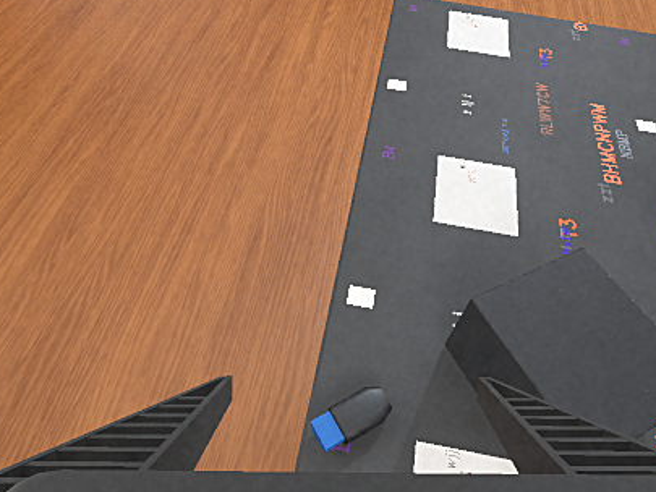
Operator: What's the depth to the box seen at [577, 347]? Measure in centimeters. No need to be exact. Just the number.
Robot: 22
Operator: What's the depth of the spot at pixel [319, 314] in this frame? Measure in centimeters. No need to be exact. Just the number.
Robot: 116
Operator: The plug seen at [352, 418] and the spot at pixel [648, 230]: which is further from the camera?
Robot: spot at pixel [648, 230]
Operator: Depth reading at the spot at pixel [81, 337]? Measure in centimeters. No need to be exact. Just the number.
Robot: 110
